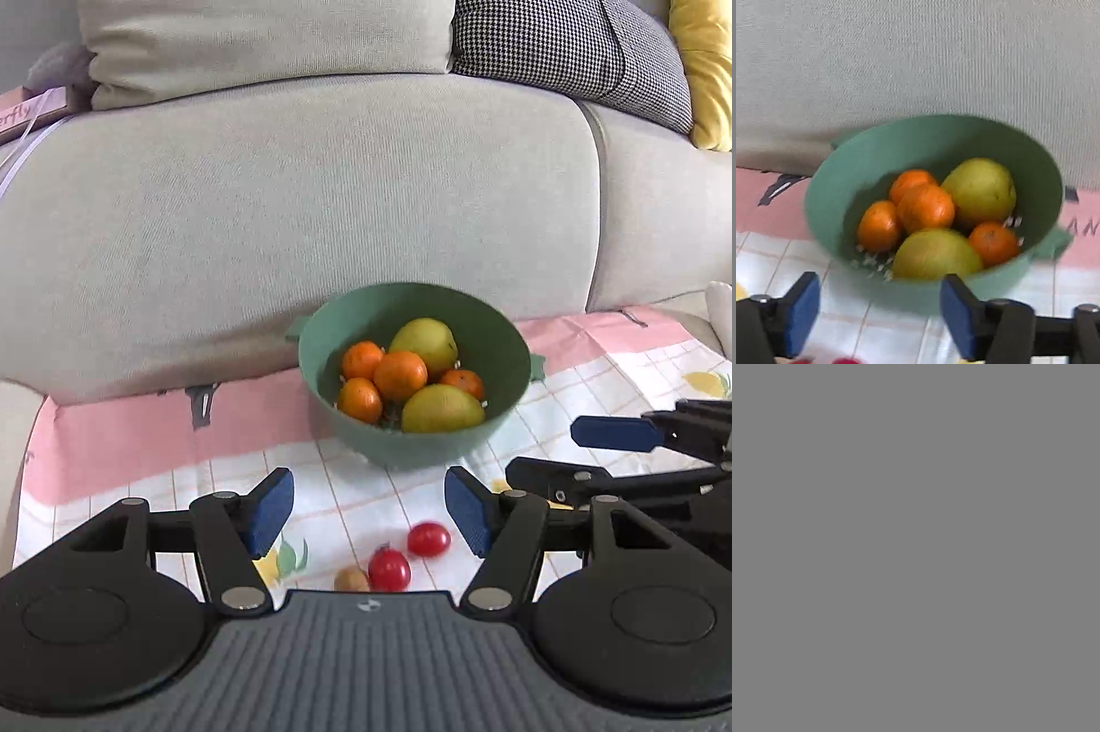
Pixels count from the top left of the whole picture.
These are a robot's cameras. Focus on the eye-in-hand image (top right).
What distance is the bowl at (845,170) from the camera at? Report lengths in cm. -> about 35.2 centimeters
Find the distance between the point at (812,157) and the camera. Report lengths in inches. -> about 18.1 inches
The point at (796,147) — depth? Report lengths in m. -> about 0.460 meters
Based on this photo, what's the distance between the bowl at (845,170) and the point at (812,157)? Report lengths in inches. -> about 4.9 inches
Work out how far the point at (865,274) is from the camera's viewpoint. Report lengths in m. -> about 0.238 meters
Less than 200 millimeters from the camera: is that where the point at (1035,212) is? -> no
